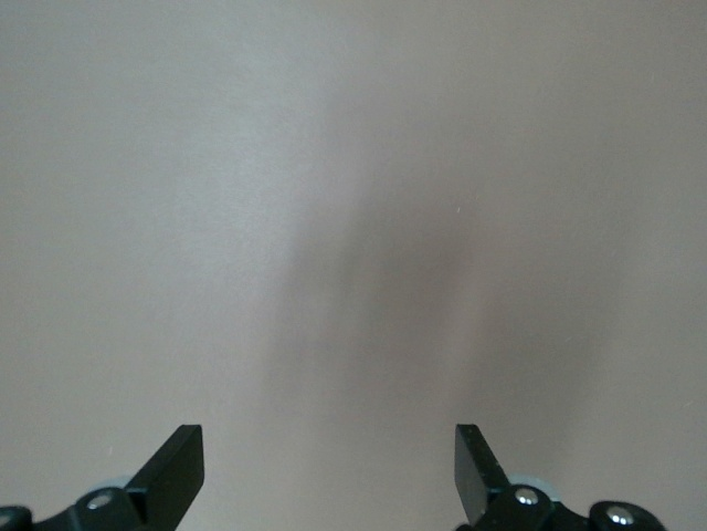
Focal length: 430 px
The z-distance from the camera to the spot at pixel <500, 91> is 347mm.
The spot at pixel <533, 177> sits 361mm from the camera.
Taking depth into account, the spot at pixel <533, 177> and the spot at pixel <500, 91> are 76mm apart.
